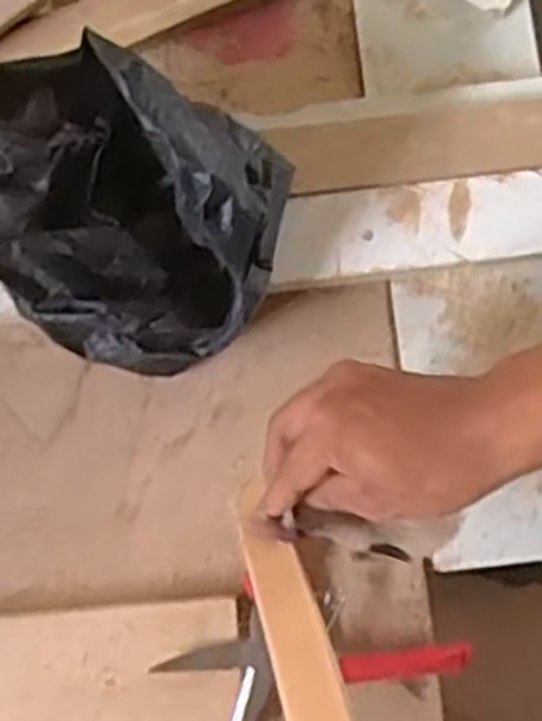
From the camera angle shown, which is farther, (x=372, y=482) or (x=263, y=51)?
(x=263, y=51)

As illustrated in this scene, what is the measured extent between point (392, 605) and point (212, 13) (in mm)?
398

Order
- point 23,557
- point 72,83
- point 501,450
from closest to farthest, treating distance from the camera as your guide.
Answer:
point 501,450 < point 72,83 < point 23,557

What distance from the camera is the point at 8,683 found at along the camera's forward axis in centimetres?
61.1

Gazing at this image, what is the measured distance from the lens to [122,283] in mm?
566

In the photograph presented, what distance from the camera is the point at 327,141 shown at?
60.2 centimetres

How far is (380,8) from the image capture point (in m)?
0.636

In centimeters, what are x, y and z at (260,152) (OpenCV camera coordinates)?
(-0.7, -12.7, 58.6)

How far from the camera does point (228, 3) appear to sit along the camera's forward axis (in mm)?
640

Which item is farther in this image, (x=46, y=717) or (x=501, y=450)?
(x=46, y=717)

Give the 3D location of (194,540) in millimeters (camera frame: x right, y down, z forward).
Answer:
(-46, 108, 620)

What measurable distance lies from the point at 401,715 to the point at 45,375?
300mm

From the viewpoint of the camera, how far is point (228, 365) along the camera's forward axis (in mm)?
633

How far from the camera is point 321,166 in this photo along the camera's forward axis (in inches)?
23.63

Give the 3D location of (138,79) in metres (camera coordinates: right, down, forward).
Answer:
(-0.075, -0.158, 0.538)

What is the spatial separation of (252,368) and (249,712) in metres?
0.202

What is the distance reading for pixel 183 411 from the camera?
0.631 meters

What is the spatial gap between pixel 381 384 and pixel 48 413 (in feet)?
0.791

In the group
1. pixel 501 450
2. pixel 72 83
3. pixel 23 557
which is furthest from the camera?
pixel 23 557

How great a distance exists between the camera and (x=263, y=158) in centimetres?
59.2

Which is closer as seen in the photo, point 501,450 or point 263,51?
point 501,450

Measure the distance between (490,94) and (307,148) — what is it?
12.5 centimetres

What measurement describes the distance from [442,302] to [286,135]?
146 millimetres
